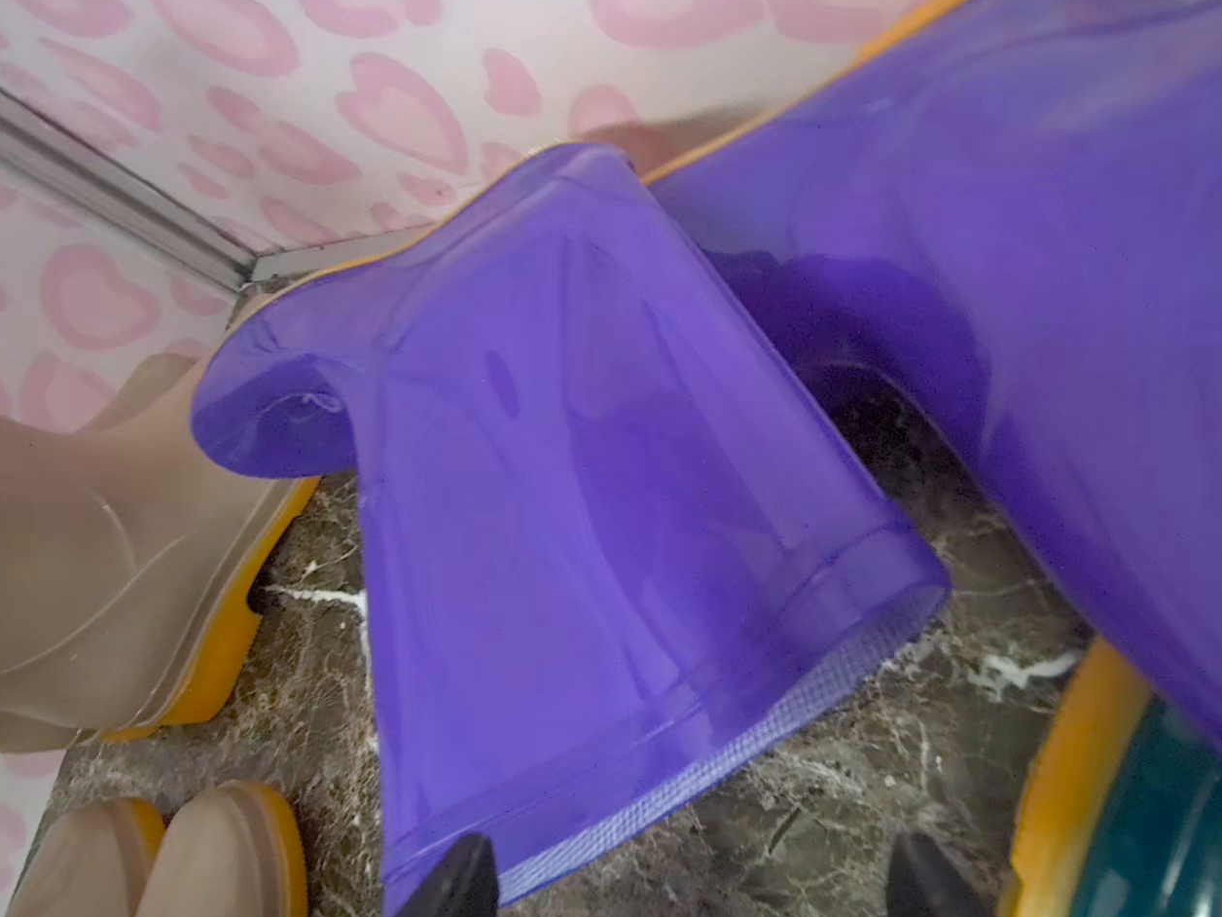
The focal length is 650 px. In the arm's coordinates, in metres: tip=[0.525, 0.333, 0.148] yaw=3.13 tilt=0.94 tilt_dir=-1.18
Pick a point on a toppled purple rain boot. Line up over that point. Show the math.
Toppled purple rain boot: pixel (617, 516)
Spot straight below the gripper: (882, 820)
Gap right in the image: about -0.040 m
Gap up in the image: about 0.070 m
Image right, in the arm's axes = (cos(yaw), sin(yaw)) = (cos(3.13), sin(3.13)) = (-1.000, 0.012)
Image up, in the arm's axes = (-sin(yaw), cos(yaw)) = (-0.012, -1.000)
Move = gap right * image right + gap up * image up = -0.040 * (-1.000, 0.012) + 0.070 * (-0.012, -1.000) = (0.039, -0.070) m
New position = tip + move = (0.525, 0.333) + (0.039, -0.070) = (0.564, 0.263) m
Length of the move = sqrt(0.039^2 + (-0.070)^2) = 0.080 m
Lined up before the move (within 0.02 m)? 0.080 >= 0.02, so no
